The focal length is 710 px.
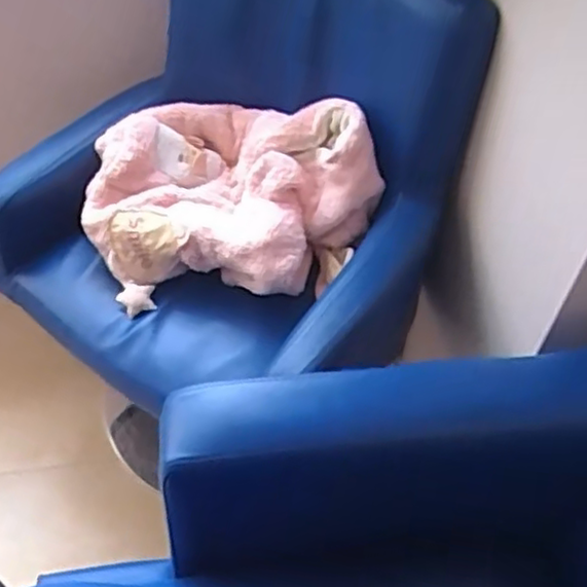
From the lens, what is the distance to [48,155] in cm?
111.8

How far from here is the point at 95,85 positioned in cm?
126.6

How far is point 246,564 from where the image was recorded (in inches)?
31.01

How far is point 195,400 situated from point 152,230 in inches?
14.64

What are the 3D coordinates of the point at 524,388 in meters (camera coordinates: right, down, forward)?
(0.234, 0.097, 0.769)

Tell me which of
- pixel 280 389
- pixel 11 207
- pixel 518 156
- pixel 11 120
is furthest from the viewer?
pixel 11 120

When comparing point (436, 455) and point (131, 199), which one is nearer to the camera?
point (436, 455)

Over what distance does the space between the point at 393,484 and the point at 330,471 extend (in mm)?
66

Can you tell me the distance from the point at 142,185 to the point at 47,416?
2.227 feet

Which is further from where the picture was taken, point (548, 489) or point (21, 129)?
point (21, 129)

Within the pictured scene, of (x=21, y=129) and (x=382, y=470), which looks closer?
(x=382, y=470)

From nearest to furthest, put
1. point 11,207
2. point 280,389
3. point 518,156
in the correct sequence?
point 280,389
point 518,156
point 11,207

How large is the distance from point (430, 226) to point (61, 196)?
23.43 inches

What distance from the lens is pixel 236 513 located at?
2.532 ft

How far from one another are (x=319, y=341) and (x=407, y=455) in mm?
211

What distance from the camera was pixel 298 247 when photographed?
1.008 metres

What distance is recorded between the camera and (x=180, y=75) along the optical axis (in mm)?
1221

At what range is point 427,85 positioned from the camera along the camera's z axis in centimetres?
105.9

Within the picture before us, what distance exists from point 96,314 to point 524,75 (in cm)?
68.8

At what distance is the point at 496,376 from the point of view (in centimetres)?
76.8

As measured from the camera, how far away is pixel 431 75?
3.421ft

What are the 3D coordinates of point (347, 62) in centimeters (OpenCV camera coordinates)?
(7.8, -34.8, 108.5)

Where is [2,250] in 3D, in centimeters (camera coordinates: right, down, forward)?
(-47.2, -7.1, 110.8)
